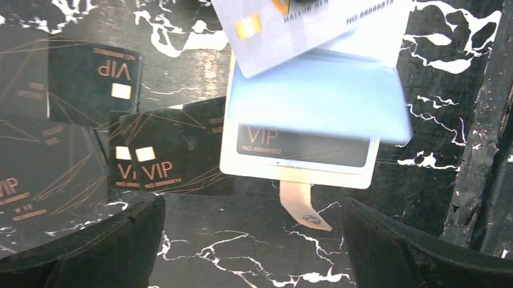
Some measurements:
[request] Any idea how wide the black card at pixel x=172, y=136 is?
[reply] About 60 millimetres across.
